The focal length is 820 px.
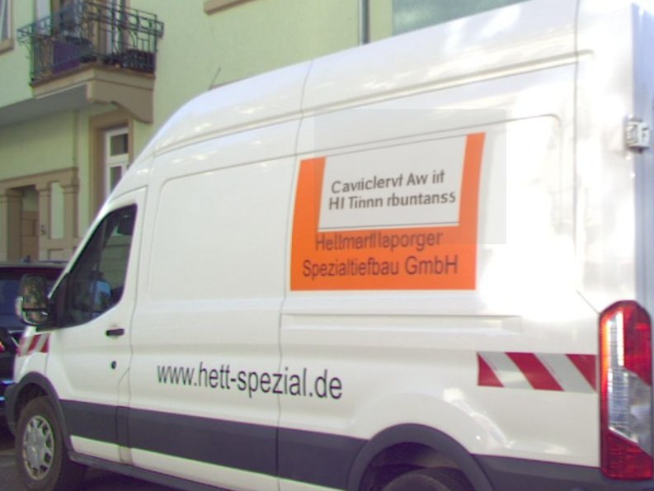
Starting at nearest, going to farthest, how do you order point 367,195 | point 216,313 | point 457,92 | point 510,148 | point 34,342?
point 510,148 → point 457,92 → point 367,195 → point 216,313 → point 34,342

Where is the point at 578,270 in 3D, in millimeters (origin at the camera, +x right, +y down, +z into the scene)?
(933, 90, 2953)

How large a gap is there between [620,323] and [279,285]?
1940 mm

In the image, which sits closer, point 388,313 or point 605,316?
point 605,316

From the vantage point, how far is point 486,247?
10.9 feet

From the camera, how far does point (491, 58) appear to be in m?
3.42

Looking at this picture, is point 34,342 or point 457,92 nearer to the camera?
point 457,92

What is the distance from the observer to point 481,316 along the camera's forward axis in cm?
326

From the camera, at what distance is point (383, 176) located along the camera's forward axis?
12.3 feet

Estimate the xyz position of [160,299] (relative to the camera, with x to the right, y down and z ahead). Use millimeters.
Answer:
(-948, 311, 5130)

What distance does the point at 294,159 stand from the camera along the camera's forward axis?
4.30 m

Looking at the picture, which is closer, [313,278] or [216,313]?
[313,278]

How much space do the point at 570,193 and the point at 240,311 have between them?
2.04 metres

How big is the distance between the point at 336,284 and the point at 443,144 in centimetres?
85

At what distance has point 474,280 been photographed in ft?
10.9

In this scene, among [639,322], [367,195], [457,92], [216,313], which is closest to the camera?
[639,322]

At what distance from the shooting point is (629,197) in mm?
2850

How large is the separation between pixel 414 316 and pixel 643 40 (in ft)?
4.75

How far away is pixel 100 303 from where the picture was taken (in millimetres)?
6170

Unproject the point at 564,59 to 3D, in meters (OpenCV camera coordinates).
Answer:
(0.93, -0.71, 3.13)

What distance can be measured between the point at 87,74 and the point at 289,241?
1003cm

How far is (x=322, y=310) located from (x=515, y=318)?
1.13 meters

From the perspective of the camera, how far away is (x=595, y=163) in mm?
2962
